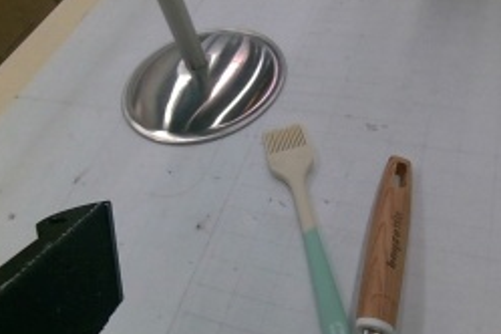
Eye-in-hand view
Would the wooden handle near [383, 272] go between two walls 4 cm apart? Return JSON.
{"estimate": true}

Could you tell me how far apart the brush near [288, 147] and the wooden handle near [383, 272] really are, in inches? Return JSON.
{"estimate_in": 4.9}

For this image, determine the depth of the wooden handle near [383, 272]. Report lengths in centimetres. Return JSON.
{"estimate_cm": 23.7}

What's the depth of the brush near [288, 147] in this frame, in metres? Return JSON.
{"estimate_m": 0.321}

